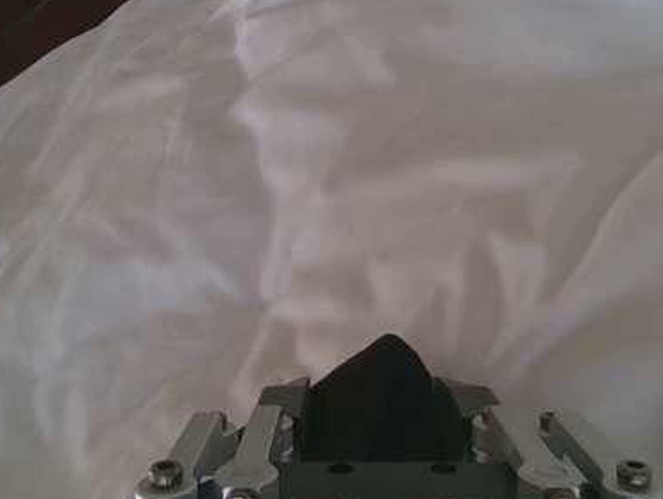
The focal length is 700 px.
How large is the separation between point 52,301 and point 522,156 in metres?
0.32

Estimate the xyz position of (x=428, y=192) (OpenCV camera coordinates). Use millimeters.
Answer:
(43, -25, 311)

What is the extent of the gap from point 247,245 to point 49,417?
144 millimetres

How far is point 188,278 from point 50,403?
0.10m

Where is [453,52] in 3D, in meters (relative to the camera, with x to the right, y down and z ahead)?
(0.066, -0.106, 0.375)

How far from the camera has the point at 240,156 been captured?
46.6 centimetres

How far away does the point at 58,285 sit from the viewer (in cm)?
47.1

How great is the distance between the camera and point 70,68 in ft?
3.64

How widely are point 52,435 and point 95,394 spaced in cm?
3.1

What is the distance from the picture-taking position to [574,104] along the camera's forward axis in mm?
296

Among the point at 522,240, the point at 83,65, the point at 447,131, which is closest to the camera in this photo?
the point at 522,240

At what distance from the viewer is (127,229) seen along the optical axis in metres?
0.47

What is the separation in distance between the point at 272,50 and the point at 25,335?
0.28 meters

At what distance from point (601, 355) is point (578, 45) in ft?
0.63

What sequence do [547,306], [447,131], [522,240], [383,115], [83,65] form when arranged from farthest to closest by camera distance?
[83,65], [383,115], [447,131], [522,240], [547,306]

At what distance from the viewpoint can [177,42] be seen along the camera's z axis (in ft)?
2.64

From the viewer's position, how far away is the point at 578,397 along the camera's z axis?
18.7 cm

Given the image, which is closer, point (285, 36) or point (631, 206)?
point (631, 206)

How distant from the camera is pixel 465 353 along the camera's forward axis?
23.0 centimetres

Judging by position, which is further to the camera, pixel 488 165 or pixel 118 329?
pixel 118 329

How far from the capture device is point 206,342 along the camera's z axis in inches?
14.16

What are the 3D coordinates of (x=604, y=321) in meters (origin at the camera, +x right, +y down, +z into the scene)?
(0.077, 0.020, 0.196)

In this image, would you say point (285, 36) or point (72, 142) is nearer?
point (285, 36)
